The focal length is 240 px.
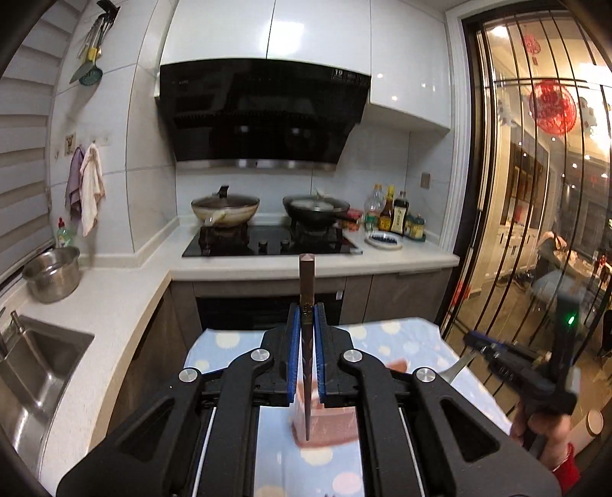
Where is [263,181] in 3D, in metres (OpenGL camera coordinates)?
(-0.242, 0.376, -1.265)

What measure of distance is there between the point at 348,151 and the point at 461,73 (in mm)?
852

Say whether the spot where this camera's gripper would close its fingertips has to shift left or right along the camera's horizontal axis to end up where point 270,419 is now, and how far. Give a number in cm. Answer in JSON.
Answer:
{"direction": "left", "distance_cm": 6.7}

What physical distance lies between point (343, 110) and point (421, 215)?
31.49 inches

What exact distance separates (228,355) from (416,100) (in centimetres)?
127.1

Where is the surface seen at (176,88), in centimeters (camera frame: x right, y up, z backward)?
(-52.7, 64.6, -67.7)

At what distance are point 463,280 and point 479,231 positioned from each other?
0.294 meters

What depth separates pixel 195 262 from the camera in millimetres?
804

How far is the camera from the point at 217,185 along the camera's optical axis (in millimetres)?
1214

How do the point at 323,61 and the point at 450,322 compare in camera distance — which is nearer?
the point at 323,61

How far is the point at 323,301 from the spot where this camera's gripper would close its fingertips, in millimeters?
835

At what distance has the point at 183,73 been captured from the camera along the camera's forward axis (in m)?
0.643

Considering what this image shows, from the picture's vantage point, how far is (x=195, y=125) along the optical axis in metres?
0.920

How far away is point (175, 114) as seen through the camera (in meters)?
0.756

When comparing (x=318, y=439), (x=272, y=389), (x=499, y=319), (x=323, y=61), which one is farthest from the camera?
(x=499, y=319)

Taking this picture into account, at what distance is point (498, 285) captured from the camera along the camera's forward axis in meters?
2.441

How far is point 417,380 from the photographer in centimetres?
5.8

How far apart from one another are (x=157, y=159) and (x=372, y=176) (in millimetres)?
1222

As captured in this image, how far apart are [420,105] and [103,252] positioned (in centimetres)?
152.8

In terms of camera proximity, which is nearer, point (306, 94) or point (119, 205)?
point (119, 205)

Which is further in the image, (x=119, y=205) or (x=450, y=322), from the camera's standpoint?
(x=450, y=322)

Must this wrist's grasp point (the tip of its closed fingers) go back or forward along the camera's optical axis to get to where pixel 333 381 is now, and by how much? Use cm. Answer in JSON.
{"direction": "back", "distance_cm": 6.5}

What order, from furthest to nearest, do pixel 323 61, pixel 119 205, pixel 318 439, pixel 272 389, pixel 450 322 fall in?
pixel 450 322 > pixel 323 61 > pixel 119 205 > pixel 318 439 > pixel 272 389

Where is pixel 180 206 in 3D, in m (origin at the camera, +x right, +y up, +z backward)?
(-0.729, 0.240, -1.206)

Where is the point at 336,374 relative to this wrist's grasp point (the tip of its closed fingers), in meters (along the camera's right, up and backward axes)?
(0.010, -0.006, 0.062)

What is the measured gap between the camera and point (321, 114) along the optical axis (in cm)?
89.0

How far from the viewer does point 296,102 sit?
838 millimetres
